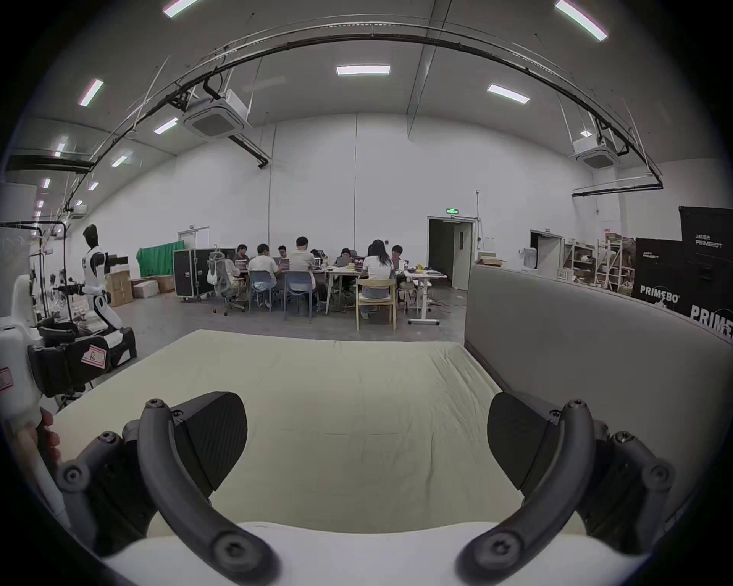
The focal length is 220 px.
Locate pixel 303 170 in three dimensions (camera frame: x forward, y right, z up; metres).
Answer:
(5.514, -1.833, 3.589)

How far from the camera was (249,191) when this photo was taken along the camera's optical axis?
5.628 m

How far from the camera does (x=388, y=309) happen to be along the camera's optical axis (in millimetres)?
4159

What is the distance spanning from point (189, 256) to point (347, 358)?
5.096m

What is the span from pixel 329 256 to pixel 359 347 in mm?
4997

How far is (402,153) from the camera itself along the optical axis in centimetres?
537.4

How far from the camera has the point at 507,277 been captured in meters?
0.813

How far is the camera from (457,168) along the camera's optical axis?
5412 millimetres

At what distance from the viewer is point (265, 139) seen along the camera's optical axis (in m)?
5.281

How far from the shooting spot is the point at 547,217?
5.585 m

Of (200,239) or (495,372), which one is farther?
(200,239)

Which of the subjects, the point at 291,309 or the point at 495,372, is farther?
the point at 291,309

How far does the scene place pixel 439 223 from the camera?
6424mm

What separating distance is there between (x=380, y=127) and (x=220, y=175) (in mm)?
5362

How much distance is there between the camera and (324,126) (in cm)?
521.8

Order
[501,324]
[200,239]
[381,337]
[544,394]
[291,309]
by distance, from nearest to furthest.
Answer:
[544,394], [501,324], [381,337], [291,309], [200,239]

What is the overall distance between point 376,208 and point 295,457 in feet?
19.540

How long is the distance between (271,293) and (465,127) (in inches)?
287.72

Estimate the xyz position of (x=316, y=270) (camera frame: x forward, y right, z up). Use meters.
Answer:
(3.524, -0.827, 0.379)

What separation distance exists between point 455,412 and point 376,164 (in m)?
6.290

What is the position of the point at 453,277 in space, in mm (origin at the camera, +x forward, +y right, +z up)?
(6874, 2917, 523)

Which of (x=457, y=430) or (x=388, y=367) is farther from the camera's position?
(x=388, y=367)

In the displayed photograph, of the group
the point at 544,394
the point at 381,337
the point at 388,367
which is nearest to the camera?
the point at 544,394
